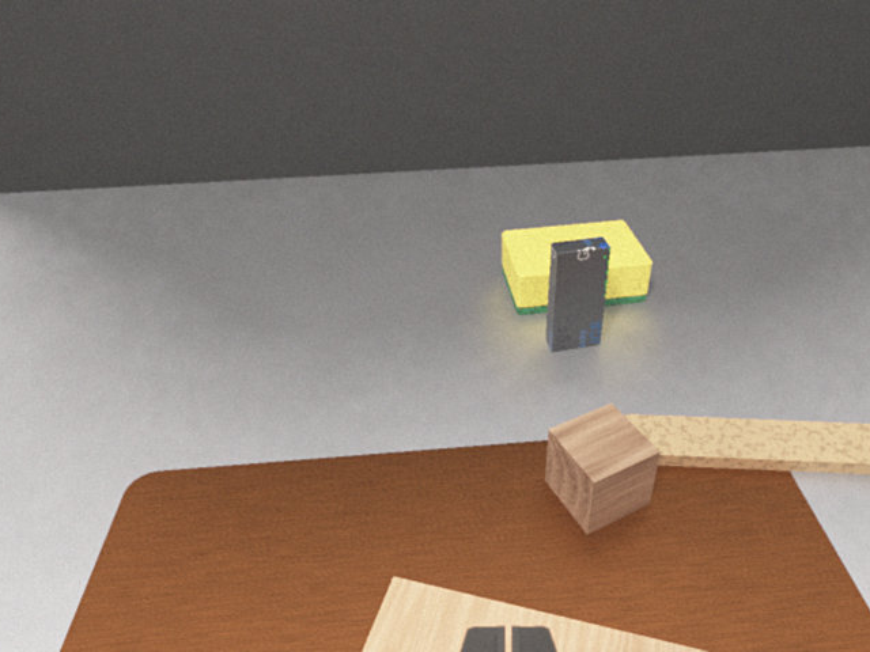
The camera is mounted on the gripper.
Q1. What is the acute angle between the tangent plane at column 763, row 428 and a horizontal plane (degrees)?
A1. 0°

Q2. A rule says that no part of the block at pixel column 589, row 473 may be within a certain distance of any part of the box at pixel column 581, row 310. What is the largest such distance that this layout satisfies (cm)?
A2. 9.5 cm

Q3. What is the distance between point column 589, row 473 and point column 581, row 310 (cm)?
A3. 14.5 cm

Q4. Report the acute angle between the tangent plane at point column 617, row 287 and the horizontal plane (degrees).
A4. 90°

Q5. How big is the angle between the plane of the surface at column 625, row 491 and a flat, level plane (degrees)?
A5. 90°

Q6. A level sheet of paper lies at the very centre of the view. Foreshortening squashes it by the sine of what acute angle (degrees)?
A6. 37°

